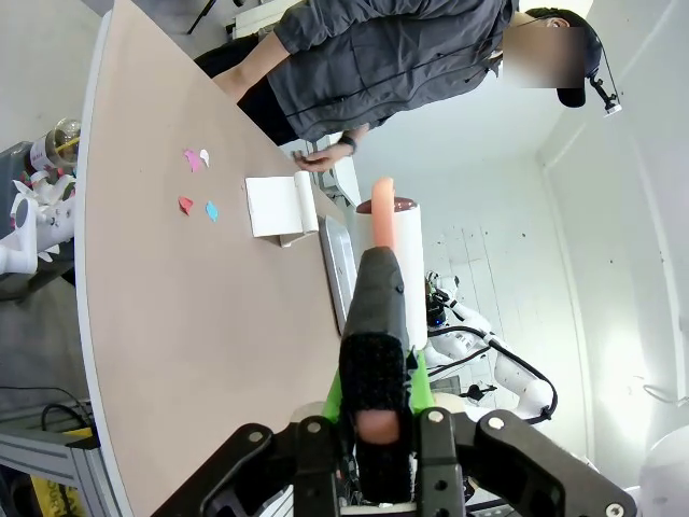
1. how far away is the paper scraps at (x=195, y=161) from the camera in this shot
The camera is 460 millimeters from the paper scraps at (x=195, y=161).
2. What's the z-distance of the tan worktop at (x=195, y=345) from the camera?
Roughly 395 millimeters.
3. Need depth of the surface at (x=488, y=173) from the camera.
Roughly 4092 millimeters.
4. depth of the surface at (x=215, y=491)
Around 79 millimeters.
